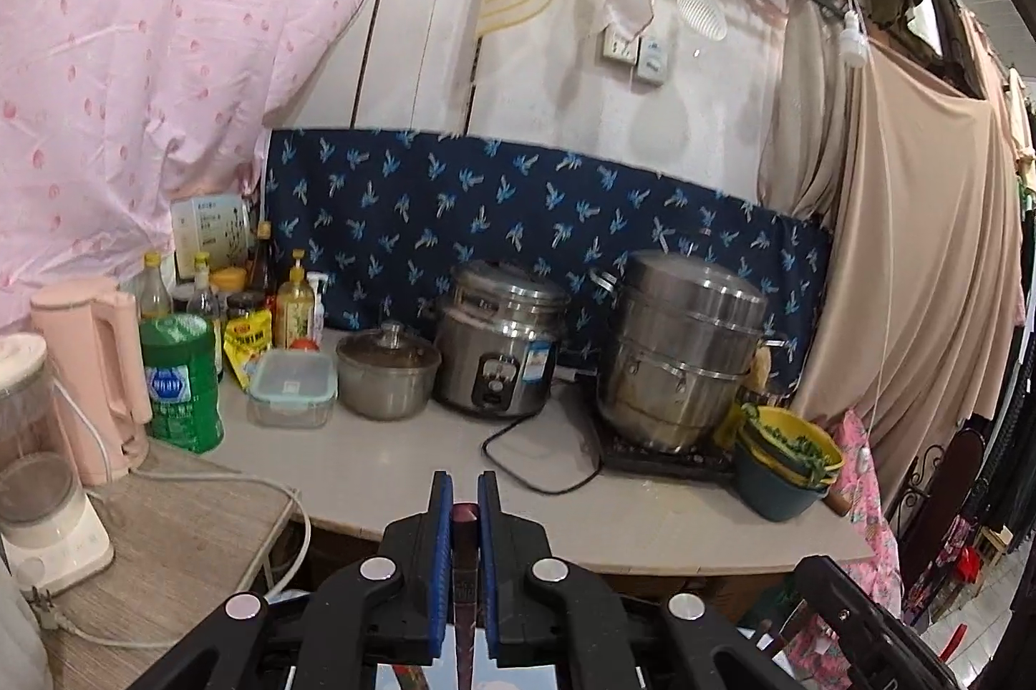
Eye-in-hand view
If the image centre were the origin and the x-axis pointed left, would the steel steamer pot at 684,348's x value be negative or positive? Negative.
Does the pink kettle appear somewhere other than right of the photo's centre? Yes.
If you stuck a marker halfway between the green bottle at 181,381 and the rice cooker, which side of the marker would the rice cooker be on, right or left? Right.
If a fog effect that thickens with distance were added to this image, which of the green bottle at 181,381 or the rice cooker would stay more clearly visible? The green bottle.
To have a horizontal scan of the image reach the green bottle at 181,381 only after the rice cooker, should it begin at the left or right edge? Right.
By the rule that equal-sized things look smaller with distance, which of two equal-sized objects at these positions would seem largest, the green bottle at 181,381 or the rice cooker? The green bottle.
